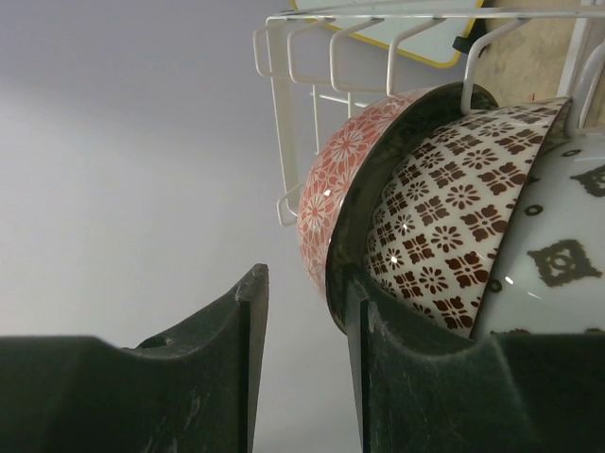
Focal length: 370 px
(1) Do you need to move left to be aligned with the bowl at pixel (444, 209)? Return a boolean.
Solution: False
